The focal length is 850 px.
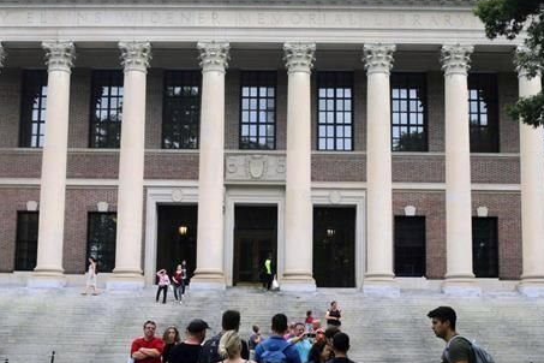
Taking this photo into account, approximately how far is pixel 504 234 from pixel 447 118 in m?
6.37

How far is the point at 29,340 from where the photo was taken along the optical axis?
26042mm

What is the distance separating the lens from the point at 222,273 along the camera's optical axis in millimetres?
33936

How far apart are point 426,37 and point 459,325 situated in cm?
1362

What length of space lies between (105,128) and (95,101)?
4.50 ft

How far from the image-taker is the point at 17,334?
87.3 ft

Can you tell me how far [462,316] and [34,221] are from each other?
776 inches

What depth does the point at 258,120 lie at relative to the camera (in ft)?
130

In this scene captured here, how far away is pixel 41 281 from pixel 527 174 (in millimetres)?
20083

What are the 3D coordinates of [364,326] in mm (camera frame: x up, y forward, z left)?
(-4795, 28058, -3054)

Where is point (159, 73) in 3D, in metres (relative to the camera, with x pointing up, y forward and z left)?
(4.96, 39.99, 5.27)

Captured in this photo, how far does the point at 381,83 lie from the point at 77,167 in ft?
46.1

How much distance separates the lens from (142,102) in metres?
36.0

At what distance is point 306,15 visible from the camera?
36.7m

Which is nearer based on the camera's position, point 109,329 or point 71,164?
point 109,329

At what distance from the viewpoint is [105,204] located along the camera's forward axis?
38.2 m

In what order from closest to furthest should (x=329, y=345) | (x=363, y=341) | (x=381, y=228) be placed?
1. (x=329, y=345)
2. (x=363, y=341)
3. (x=381, y=228)

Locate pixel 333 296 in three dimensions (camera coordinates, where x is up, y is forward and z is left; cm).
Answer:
(-436, 3218, -231)

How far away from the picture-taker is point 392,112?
1580 inches

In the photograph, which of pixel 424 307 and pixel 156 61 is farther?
pixel 156 61

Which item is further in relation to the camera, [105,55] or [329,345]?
[105,55]

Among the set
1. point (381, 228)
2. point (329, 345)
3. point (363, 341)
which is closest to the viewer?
point (329, 345)

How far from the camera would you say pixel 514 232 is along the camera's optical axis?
38349 millimetres
